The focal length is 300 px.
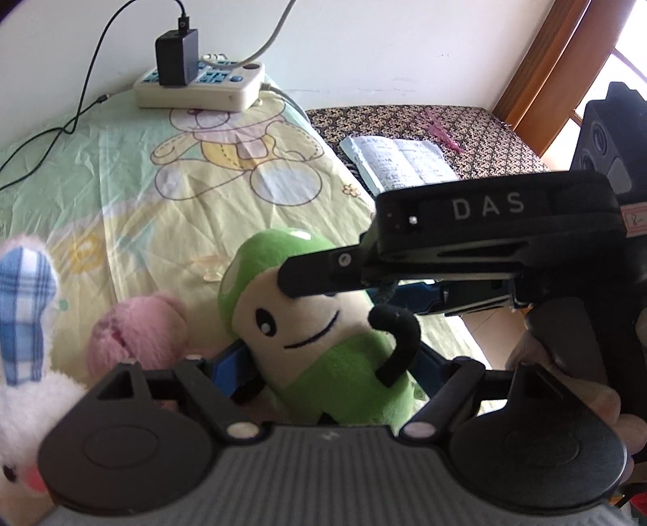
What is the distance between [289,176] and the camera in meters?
0.270

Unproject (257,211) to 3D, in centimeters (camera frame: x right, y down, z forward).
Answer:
(-6.3, -4.8, 24.0)

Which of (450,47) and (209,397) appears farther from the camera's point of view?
(450,47)

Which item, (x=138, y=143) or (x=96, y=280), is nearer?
(x=96, y=280)

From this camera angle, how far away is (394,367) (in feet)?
0.384

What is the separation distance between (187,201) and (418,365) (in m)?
0.218

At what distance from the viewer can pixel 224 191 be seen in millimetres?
243

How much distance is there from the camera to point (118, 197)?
216 millimetres

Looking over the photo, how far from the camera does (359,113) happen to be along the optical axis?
597 mm

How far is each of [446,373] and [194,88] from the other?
36.3cm

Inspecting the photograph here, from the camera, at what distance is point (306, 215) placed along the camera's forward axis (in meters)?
0.249

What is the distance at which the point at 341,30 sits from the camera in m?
0.422

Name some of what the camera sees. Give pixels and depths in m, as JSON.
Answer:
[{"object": "white power strip", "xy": [200, 82], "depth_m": 0.279}, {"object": "pink plush", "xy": [137, 331], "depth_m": 0.121}, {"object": "black charger", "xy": [176, 56], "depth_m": 0.230}, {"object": "open book", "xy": [398, 161], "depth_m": 0.501}, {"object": "cartoon bedsheet", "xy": [134, 194], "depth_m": 0.222}]

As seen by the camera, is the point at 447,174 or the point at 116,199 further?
the point at 447,174

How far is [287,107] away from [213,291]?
0.837 ft

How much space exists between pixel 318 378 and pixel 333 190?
19.2 cm

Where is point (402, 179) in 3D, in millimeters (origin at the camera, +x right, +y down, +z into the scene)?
(114, -148, 473)

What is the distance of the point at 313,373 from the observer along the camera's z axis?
122mm
